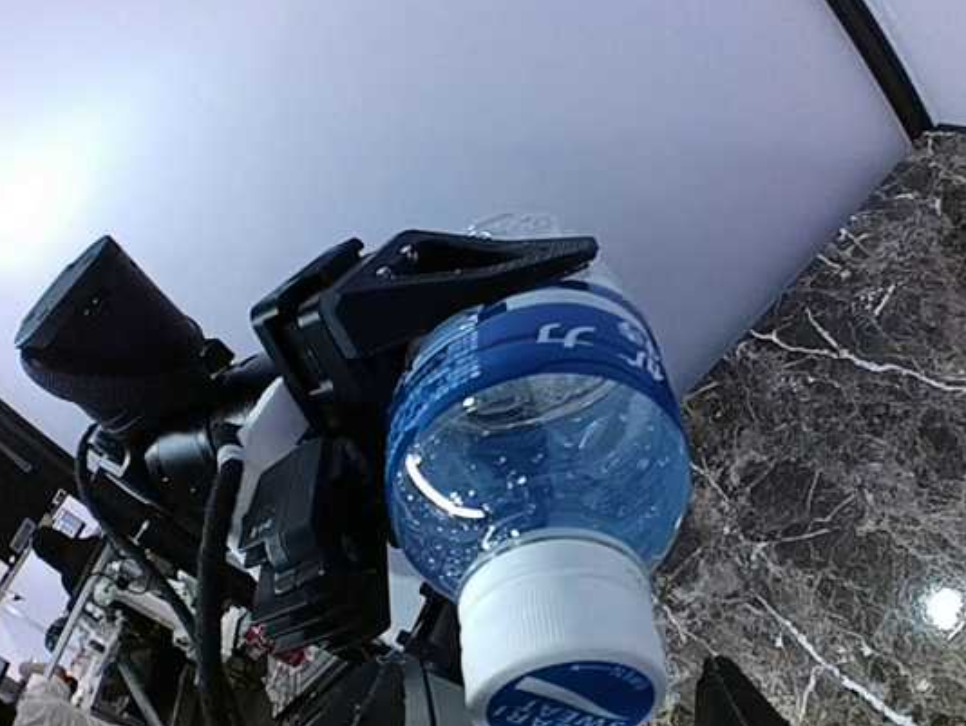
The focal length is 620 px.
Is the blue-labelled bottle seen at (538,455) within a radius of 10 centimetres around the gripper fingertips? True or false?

True

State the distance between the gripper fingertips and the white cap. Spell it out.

Two centimetres

